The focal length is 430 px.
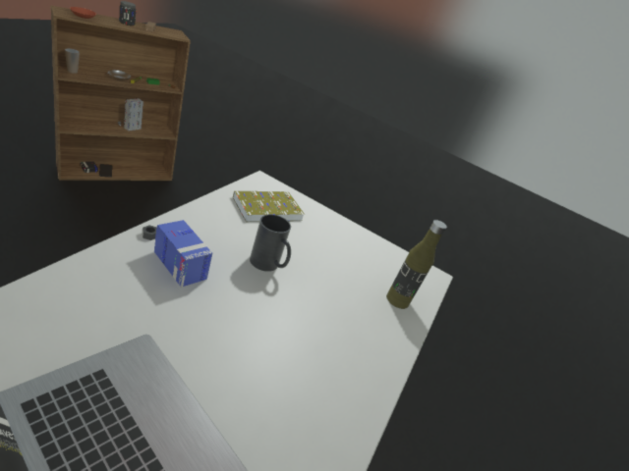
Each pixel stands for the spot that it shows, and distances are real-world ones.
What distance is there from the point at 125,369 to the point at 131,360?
18 mm

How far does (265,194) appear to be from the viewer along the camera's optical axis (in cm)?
122.8

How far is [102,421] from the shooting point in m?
0.604

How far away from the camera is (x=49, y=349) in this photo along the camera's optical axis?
68.0cm

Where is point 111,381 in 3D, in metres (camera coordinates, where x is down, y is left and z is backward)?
(0.223, 0.310, -0.656)

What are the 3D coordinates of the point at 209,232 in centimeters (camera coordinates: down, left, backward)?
(-0.8, 25.6, -104.9)

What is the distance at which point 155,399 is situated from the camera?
2.142 feet

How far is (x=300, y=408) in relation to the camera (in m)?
0.728

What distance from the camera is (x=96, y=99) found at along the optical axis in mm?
2469

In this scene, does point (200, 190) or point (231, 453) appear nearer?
point (231, 453)

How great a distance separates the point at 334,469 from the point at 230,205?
2.376 feet

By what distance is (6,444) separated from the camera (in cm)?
51.7

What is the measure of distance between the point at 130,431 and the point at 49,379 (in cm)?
14.7

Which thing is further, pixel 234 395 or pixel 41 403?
pixel 234 395

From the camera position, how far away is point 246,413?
692mm

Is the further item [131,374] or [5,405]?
[131,374]

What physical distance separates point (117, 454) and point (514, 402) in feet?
6.724
